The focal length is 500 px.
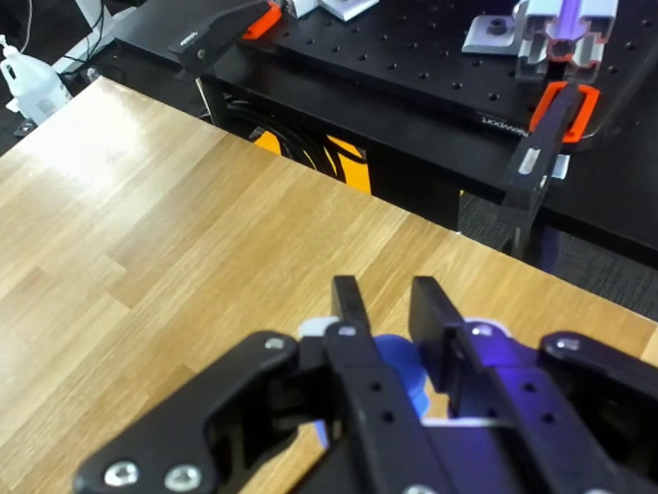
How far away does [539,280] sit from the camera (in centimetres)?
27.8

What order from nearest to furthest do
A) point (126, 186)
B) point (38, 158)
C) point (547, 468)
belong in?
point (547, 468)
point (126, 186)
point (38, 158)

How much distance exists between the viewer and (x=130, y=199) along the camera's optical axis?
0.37 meters

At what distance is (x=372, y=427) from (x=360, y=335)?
4.0cm

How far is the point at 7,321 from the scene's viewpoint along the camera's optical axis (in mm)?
321

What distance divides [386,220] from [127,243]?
179mm

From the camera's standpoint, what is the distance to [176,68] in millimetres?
451

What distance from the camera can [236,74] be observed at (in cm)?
41.4

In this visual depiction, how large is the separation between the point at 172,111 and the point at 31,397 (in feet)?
0.81

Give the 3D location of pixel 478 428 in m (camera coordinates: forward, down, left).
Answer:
(0.097, 0.034, -0.028)

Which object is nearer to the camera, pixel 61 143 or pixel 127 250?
pixel 127 250

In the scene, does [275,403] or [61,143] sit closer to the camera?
[275,403]

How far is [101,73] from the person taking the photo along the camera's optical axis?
1750 mm

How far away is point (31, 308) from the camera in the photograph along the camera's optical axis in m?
0.33

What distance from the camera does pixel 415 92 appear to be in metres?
0.35

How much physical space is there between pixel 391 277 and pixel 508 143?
0.12m

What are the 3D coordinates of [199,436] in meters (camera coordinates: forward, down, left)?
(0.088, 0.034, 0.023)

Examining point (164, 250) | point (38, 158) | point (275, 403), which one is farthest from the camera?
point (38, 158)

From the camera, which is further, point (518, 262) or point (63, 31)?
point (63, 31)

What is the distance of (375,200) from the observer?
1.070 feet

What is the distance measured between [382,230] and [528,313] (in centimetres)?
9.4

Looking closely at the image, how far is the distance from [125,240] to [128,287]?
0.134 feet

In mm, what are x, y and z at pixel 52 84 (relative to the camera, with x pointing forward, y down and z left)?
(1510, -503, 857)
